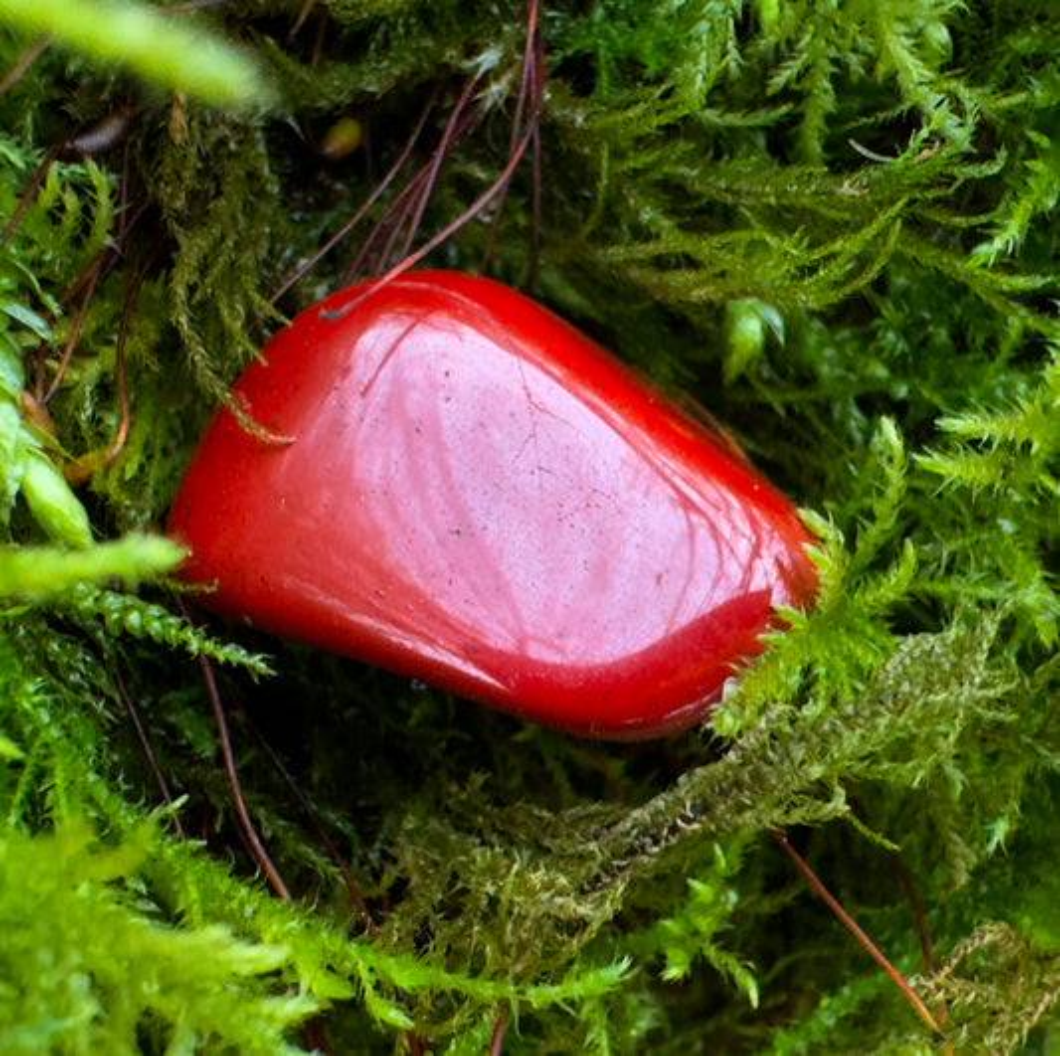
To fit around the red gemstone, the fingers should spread 1.4cm.
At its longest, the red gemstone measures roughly 2.3cm.
